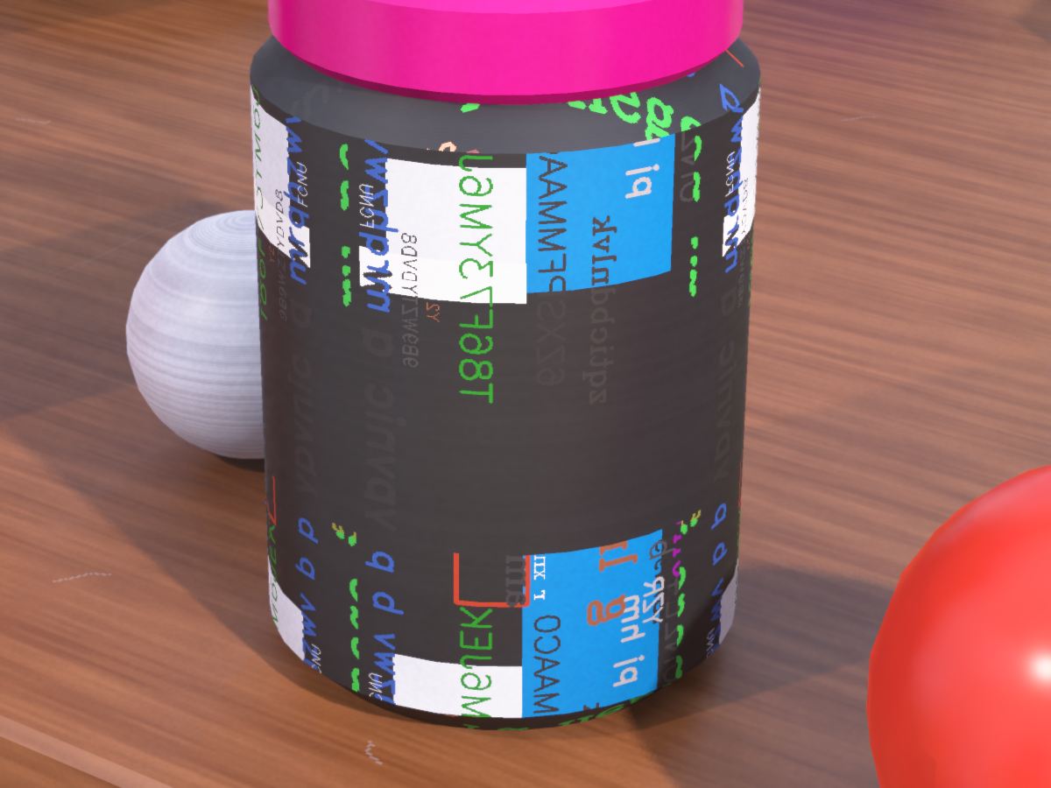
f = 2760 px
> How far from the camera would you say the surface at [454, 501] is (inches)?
around 15.0 inches
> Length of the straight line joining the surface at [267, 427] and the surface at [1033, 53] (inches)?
around 13.3 inches
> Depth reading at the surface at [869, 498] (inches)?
around 18.5 inches
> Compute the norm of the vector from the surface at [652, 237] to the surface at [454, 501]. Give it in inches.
around 1.8 inches
